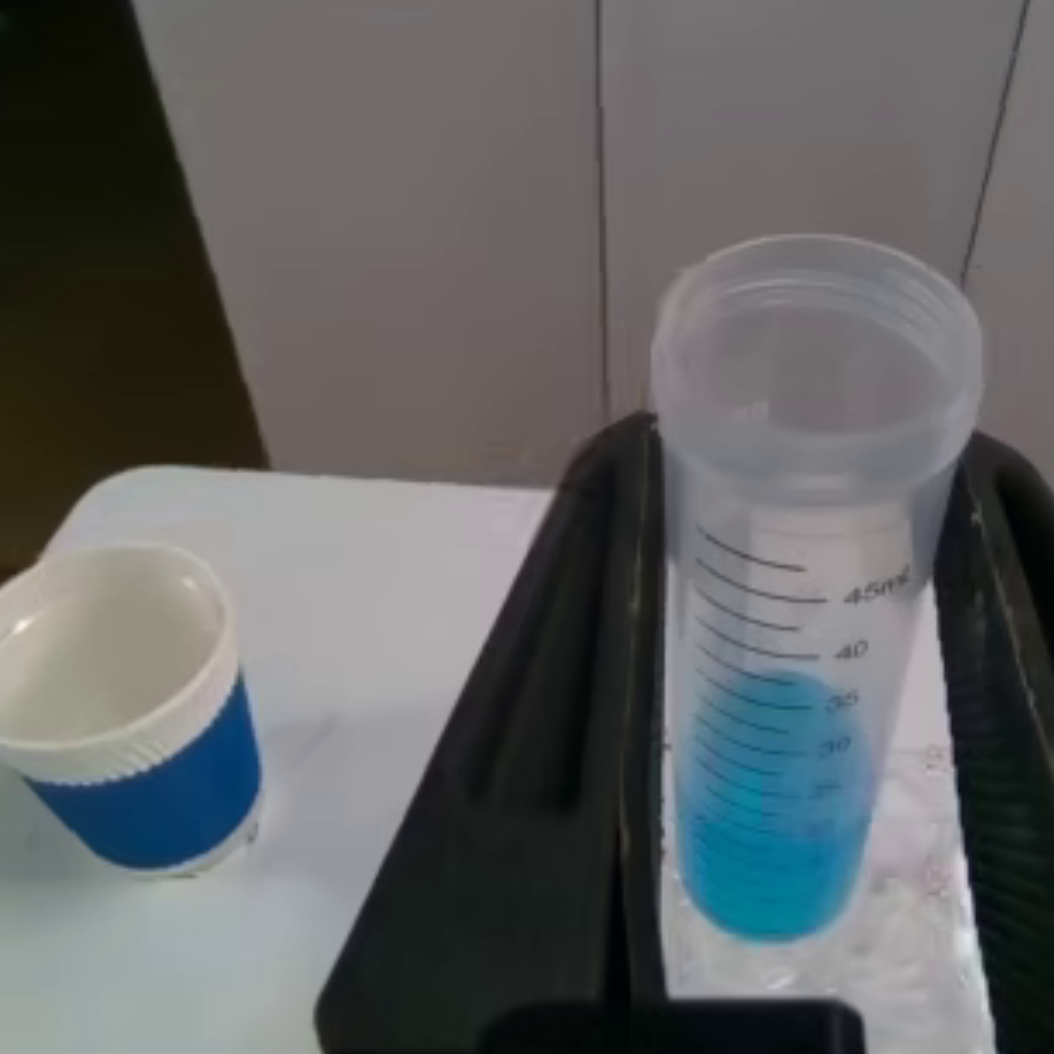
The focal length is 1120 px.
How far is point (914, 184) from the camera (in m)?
1.15
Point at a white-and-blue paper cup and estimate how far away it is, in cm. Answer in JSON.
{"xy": [91, 673], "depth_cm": 33.4}
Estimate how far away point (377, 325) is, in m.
1.17
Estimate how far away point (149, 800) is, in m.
0.33
